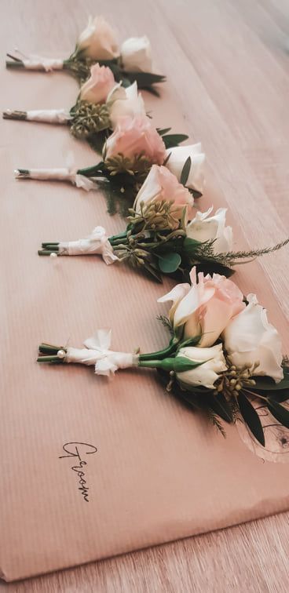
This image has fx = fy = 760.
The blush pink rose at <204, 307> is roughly 4.4 cm across.
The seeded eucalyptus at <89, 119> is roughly 2.8 cm across.
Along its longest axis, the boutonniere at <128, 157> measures 13.3 cm.
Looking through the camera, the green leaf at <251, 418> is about 46.2 cm away.
